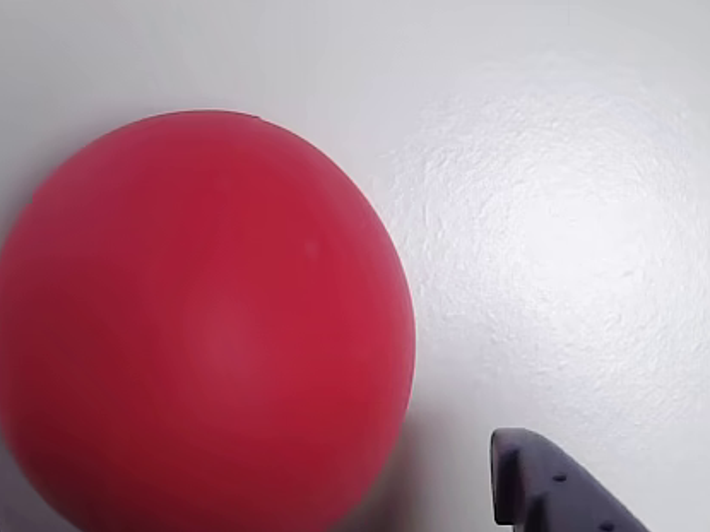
> Tell me how far into the scene pixel (635,488) sits, measured from the camera.
A. 0.155 m
B. 0.043 m
C. 0.081 m
A. 0.155 m
> Tell me the distance from the viewpoint to pixel (305,21).
A. 0.161 m
B. 0.226 m
C. 0.318 m
A. 0.161 m
> Determine the distance from pixel (635,488) to pixel (647,141).
A. 0.061 m
B. 0.032 m
C. 0.118 m
A. 0.061 m
